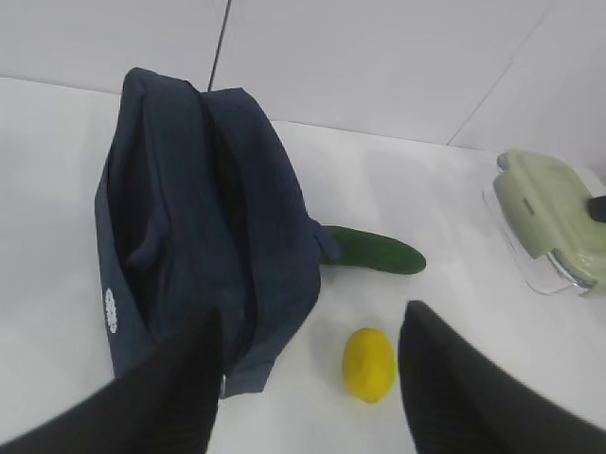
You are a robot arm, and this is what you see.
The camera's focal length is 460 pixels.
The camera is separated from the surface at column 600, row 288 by 388 mm.
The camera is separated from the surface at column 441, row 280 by 568 mm.
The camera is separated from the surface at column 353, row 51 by 591 mm.
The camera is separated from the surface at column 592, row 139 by 873 mm.
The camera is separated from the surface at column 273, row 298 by 269 mm.
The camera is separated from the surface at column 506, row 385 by 79 mm.
